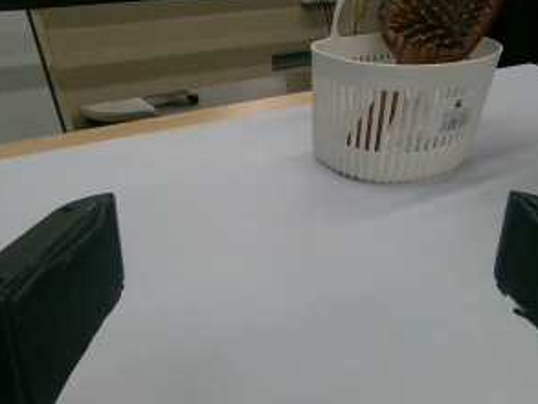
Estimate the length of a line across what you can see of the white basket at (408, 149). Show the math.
Physical size ≈ 14.0 cm
Edges: (313, 54), (481, 109)
Size in pixels = √((481 − 313)² + (109 − 54)²) = 177 px
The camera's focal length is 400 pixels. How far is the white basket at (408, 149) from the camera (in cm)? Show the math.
Depth = focal length × physical size / size in pixels = 400 × 14.0 / 177 = 31.6 cm
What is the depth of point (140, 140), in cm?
41.8
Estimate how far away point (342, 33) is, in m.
1.652
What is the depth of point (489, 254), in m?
0.255
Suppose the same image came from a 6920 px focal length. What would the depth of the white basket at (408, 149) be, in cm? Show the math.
Depth = focal length × physical size / size in pixels = 6920 × 14.0 / 177 = 547.3 cm
